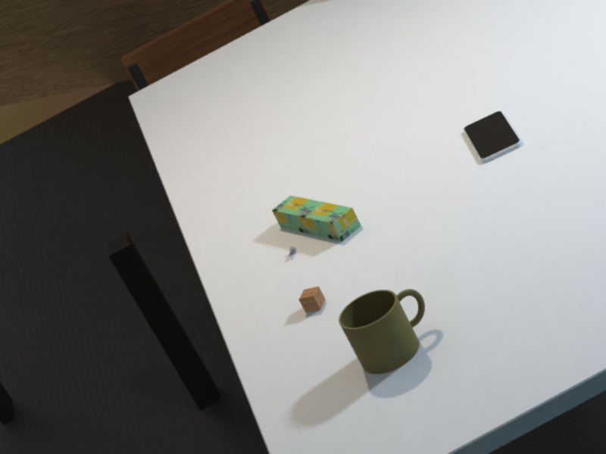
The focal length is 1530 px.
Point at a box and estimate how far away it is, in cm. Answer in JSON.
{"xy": [317, 218], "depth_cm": 260.3}
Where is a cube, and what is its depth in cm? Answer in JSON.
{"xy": [312, 299], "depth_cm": 240.3}
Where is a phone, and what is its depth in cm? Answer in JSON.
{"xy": [492, 136], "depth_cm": 264.4}
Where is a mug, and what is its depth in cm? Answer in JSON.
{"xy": [382, 329], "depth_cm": 214.0}
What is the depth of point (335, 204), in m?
2.62
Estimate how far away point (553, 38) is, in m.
2.90
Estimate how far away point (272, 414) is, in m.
2.21
